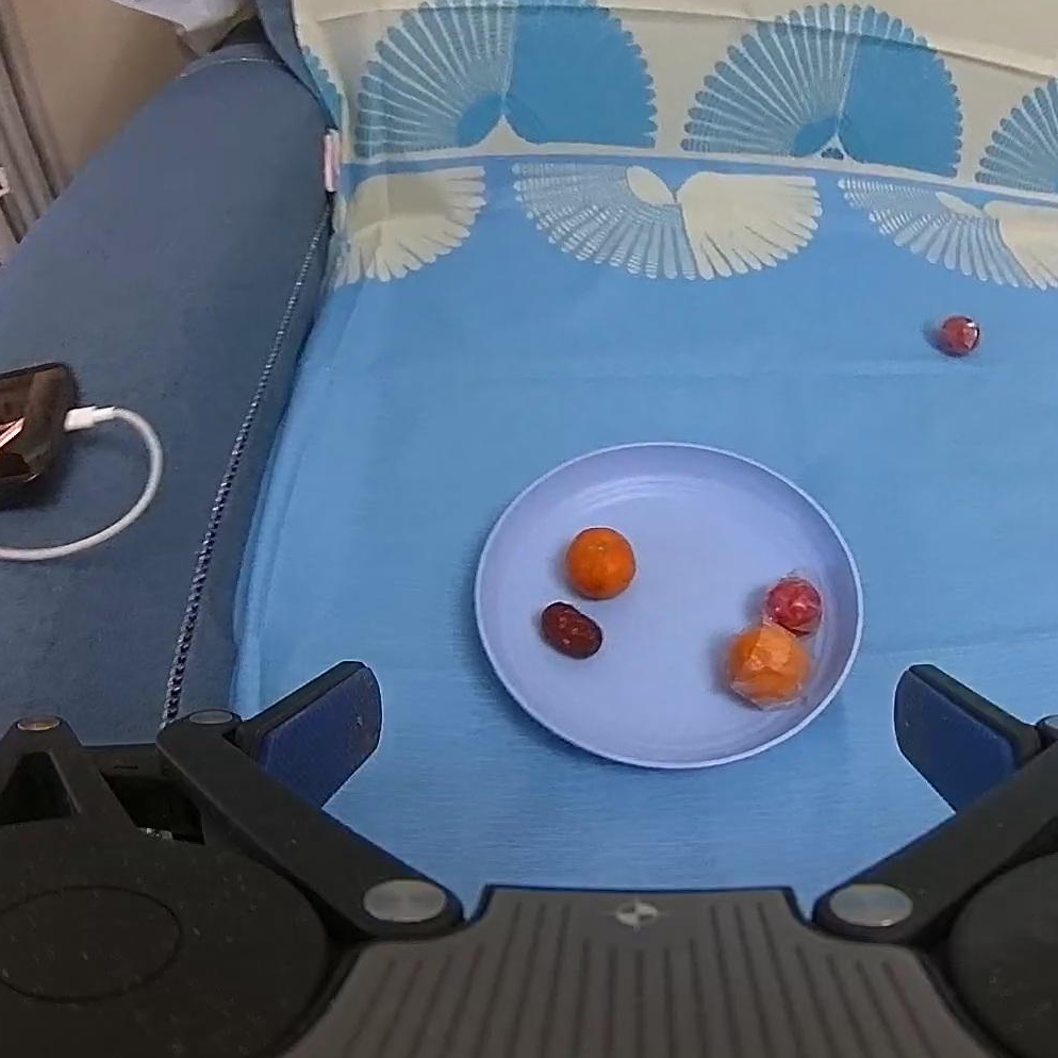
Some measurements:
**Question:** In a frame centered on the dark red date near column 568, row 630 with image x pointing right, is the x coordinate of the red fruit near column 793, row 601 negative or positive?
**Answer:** positive

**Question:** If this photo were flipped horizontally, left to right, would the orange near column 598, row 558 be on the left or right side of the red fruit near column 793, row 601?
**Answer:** right

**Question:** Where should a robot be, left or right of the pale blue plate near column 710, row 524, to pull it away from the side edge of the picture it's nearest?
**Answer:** left

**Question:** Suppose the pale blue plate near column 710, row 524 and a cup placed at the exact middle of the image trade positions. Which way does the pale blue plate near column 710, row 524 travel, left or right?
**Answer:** left

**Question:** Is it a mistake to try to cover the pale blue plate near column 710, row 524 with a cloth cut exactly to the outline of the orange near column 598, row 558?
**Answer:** yes

